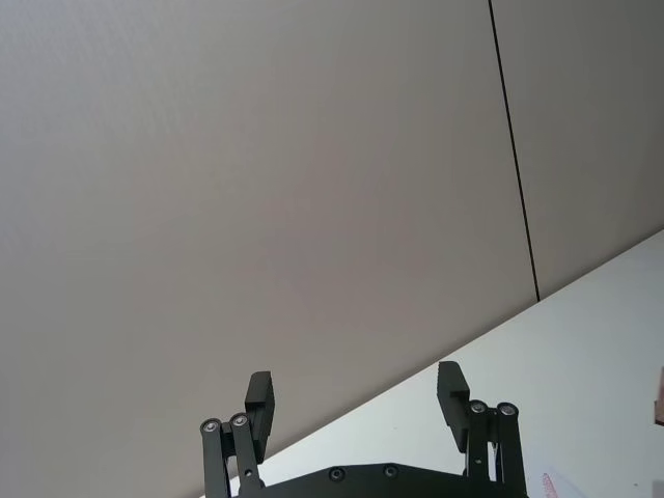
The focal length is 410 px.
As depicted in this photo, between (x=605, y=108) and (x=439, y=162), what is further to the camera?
(x=605, y=108)

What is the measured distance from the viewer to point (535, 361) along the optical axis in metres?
0.396

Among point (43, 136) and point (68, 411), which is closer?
point (43, 136)

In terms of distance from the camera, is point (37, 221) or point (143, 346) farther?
point (143, 346)

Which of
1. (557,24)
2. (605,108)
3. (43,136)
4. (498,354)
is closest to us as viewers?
(43,136)

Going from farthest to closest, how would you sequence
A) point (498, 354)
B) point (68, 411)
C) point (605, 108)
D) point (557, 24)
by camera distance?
point (605, 108), point (557, 24), point (498, 354), point (68, 411)

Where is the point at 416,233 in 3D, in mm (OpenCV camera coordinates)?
(99, -20, 474)

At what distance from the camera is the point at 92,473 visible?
367mm

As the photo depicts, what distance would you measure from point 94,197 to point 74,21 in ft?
0.425

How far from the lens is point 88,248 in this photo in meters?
0.331

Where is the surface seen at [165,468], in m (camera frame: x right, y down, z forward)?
(-0.161, 0.212, 0.394)

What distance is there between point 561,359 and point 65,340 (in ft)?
1.467

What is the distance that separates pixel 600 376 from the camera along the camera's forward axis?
0.362 metres

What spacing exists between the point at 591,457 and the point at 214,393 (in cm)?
32.6

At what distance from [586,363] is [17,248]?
49.7cm

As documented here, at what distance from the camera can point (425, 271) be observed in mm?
490

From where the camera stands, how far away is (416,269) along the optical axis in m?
0.484

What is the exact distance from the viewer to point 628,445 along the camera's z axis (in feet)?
0.987

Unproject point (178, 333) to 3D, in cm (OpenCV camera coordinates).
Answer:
(-14.1, 7.7, 37.7)

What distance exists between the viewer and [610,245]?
0.644m

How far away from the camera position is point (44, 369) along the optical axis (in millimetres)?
334

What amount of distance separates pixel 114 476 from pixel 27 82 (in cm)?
34.3

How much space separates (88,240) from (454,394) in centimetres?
30.7
